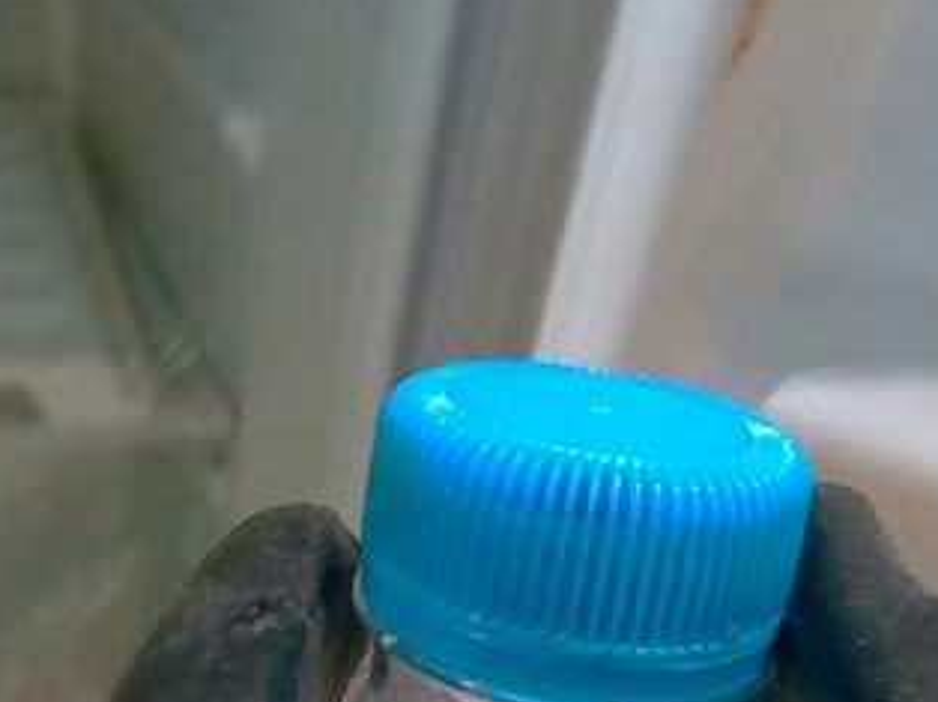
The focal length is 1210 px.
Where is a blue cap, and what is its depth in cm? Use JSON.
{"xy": [586, 533], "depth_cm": 7.3}
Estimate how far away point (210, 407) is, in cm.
42.0
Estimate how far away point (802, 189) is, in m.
0.20
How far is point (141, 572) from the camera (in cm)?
45.5
